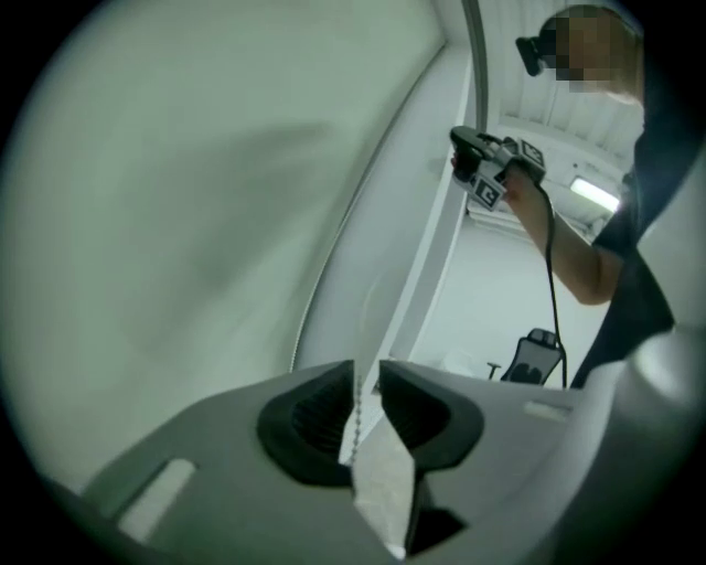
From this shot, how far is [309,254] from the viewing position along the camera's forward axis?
29.0cm

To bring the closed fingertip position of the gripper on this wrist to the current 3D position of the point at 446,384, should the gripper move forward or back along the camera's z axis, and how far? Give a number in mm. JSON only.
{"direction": "back", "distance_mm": 44}

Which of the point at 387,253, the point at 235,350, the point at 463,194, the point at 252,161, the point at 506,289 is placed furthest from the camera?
the point at 506,289

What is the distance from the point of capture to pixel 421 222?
0.964 ft

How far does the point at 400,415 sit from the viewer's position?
0.271 ft

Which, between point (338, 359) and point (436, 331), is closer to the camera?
point (338, 359)

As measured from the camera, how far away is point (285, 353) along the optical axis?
1.018 feet

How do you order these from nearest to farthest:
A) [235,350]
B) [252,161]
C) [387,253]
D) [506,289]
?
[252,161], [235,350], [387,253], [506,289]

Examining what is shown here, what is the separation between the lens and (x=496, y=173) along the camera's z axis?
0.214 m

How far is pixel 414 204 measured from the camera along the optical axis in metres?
0.306

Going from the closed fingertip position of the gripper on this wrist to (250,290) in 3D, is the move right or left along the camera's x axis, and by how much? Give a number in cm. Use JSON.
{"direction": "left", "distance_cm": 16.4}

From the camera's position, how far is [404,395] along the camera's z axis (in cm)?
8.0

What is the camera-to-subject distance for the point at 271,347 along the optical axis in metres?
0.275

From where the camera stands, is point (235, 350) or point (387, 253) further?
point (387, 253)

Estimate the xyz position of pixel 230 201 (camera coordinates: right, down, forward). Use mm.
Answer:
(-149, -91, 151)

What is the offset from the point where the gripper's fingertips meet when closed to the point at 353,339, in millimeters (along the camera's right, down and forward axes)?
(-21, 61, 203)

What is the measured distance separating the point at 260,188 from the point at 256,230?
5.4 centimetres

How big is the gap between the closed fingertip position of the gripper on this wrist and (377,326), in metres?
0.192

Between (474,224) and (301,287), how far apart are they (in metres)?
2.796

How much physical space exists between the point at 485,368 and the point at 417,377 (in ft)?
9.157

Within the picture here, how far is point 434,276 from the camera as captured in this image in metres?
0.999

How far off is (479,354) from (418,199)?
257.0cm

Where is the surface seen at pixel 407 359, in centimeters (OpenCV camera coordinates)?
(30.2, 50.0, 98.0)

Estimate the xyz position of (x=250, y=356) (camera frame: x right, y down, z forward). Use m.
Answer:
(-0.185, 0.130, 0.238)

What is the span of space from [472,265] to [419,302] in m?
1.731

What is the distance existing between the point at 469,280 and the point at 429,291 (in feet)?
5.261
